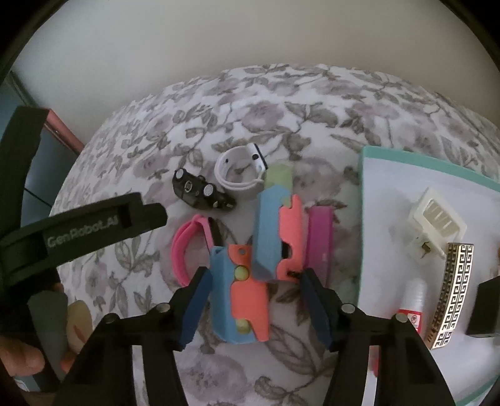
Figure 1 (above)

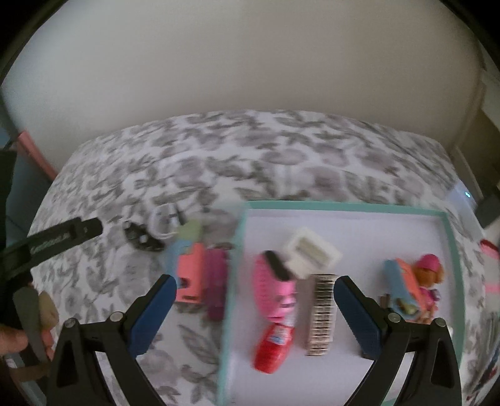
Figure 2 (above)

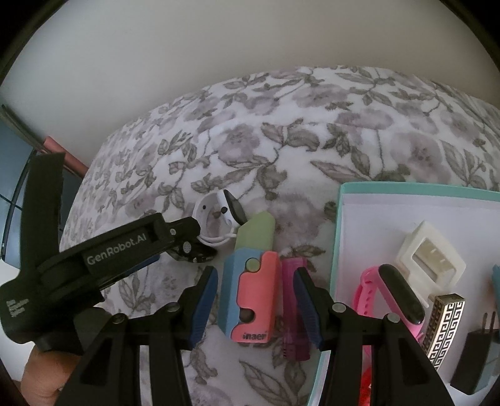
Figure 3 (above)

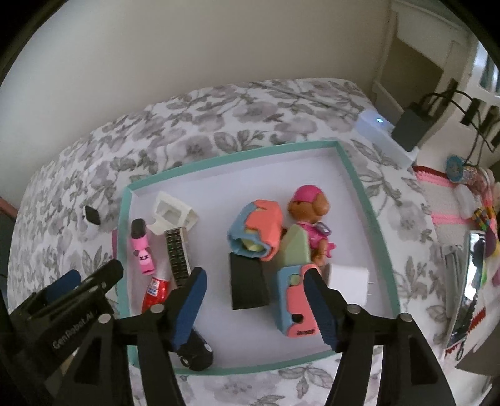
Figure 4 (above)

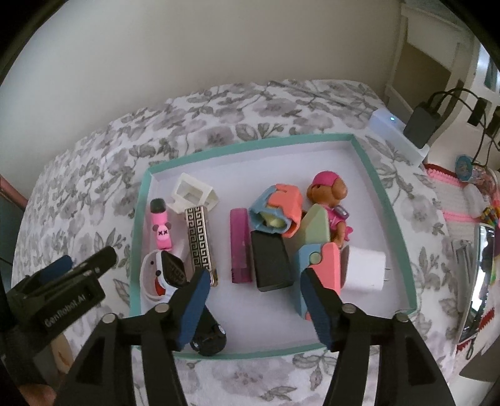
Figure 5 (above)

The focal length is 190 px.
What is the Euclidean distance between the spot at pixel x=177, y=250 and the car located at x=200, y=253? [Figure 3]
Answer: About 2.1 cm.
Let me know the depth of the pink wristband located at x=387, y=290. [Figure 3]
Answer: Approximately 7.9 cm.
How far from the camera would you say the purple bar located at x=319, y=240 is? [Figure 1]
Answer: I'd estimate 13.7 cm.
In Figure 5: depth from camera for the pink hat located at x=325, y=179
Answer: Close to 18.2 cm.
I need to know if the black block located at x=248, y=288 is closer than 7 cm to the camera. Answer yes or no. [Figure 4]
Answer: No
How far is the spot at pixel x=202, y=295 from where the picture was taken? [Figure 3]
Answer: Depth: 8.7 cm.
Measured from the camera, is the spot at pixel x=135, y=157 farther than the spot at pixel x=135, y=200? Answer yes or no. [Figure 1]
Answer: Yes
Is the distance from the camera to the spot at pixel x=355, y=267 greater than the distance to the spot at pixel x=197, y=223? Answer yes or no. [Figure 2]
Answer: No
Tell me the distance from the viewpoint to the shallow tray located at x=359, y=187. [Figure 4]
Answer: Somewhere near 19.5 cm.
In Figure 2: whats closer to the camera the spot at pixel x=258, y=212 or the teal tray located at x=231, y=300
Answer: The teal tray located at x=231, y=300 is nearer the lens.
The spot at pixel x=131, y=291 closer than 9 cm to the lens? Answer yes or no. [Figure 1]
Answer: No
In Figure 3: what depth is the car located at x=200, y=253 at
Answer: Depth: 16.2 cm.
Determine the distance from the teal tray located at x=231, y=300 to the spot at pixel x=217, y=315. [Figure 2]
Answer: Just about 3.1 cm.
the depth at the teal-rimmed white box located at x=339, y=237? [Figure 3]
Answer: That's 11.6 cm.
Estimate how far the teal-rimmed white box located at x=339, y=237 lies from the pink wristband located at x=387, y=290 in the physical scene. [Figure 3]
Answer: ~4.8 cm
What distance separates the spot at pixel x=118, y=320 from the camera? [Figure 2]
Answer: It's 5.8 cm away.
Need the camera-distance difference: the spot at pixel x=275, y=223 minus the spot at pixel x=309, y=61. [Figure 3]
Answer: Looks like -8.4 cm.
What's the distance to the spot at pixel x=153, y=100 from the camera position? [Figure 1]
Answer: Around 38.7 cm.
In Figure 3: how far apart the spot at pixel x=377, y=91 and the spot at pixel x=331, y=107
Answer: Just about 8.3 cm.
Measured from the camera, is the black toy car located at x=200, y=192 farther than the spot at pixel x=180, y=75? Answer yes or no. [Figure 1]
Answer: No
